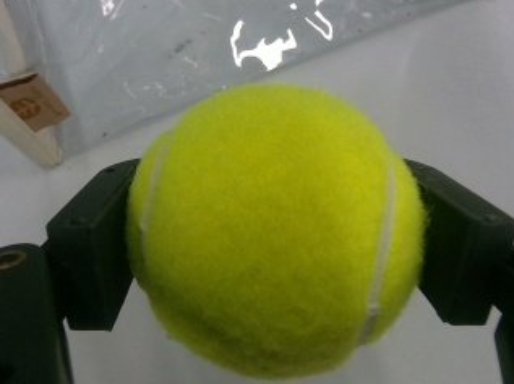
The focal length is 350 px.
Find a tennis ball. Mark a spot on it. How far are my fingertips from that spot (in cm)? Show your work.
Where the fingertips would meet: pixel (267, 209), depth ≈ 11.2 cm
Tennis ball: pixel (274, 229), depth ≈ 6.6 cm
Ahead = object depth - fingertip depth = 6.6 - 11.2 = -4.6 cm
Right of the fingertips ≈ -0.2 cm
Down from the fingertips ≈ 0.1 cm
Total distance = sqrt(ahead^2 + right^2 + down^2) = sqrt((-4.6)^2 + (-0.2)^2 + 0.1^2) = 4.6 cm
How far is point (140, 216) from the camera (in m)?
0.079
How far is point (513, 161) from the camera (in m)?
0.162
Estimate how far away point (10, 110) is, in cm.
14.1
